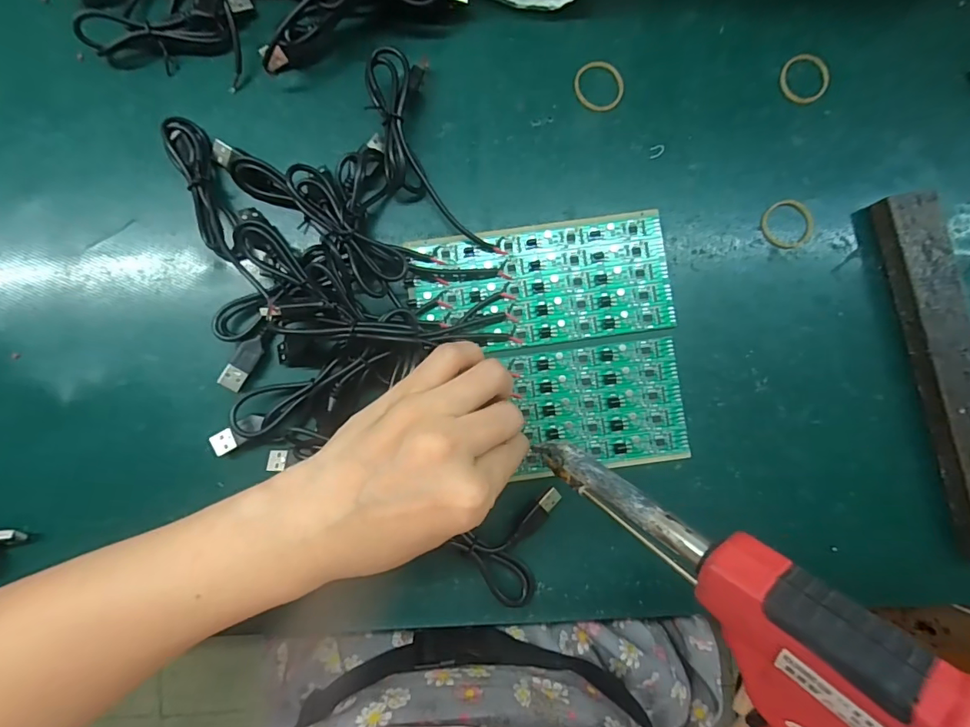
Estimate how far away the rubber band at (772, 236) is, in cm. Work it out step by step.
Edges: (759, 225), (813, 225)
Actual size ≈ 3.3 cm
Apparent size = 813 − 759 = 54 px
Focal length ≈ 480 px
Distance = focal length × actual size ÷ apparent size = 480 × 3.3 ÷ 54 = 29.3 cm
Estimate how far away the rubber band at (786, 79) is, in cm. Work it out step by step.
Edges: (778, 79), (830, 79)
Actual size ≈ 3.3 cm
Apparent size = 830 − 778 = 52 px
Distance = focal length × actual size ÷ apparent size = 480 × 3.3 ÷ 52 = 30.5 cm
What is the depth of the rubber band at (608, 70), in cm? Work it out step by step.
Edges: (598, 60), (598, 112)
Actual size ≈ 3.2 cm
Apparent size = 112 − 60 = 52 px
Distance = focal length × actual size ÷ apparent size = 480 × 3.2 ÷ 52 = 29.5 cm
